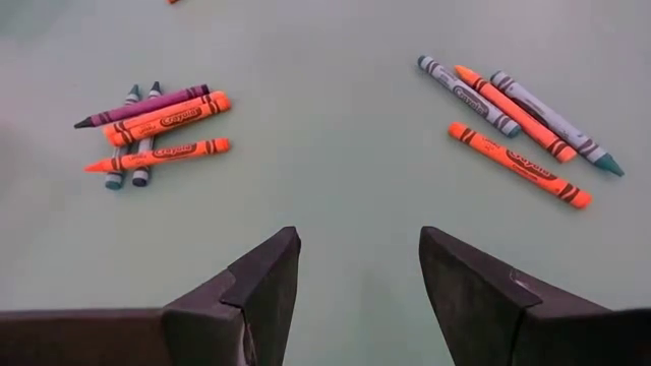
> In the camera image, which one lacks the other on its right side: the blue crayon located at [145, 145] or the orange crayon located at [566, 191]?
the orange crayon
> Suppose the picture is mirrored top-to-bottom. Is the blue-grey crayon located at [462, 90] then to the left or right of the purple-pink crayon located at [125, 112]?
right
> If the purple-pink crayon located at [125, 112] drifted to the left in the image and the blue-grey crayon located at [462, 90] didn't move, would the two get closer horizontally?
no
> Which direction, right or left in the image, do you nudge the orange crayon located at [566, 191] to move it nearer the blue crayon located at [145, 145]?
left
